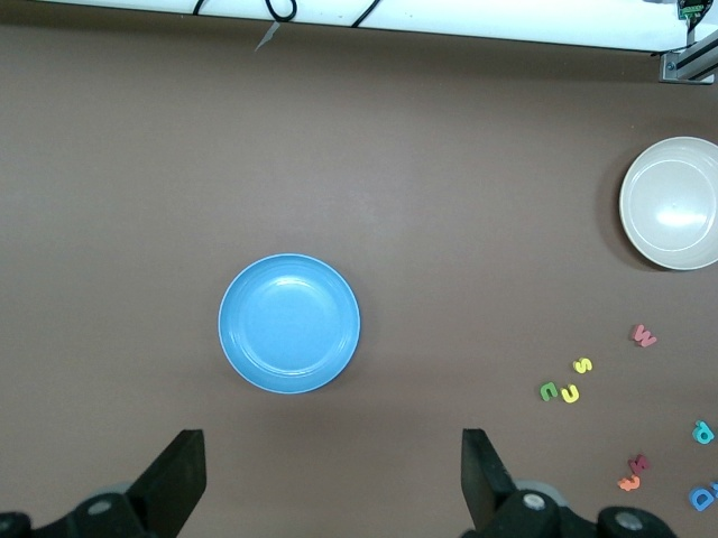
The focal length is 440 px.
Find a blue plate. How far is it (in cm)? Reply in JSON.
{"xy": [288, 324], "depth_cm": 62.8}
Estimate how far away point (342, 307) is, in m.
0.627
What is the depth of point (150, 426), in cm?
62.4
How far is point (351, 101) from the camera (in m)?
0.635
